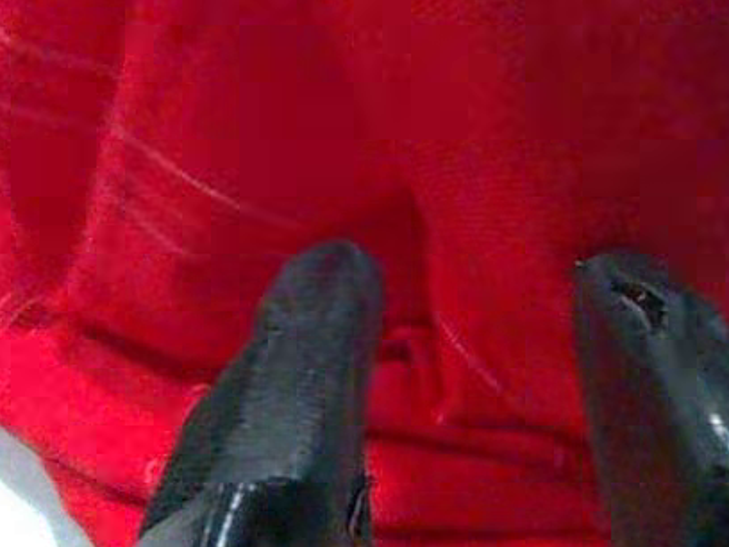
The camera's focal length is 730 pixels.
**Is it the point at x=506, y=75 or the point at x=481, y=288 that's closer to the camera?**
the point at x=506, y=75

**I want to know how far the point at x=508, y=252 is from the camera.**
10.2 centimetres

**Give the depth of the point at x=168, y=158 relative to the camera.**
12.3 centimetres

**distance from camera to the point at x=438, y=58?**
9.0 centimetres

**The point at x=422, y=99 is how far from the camera?**
9.7 centimetres

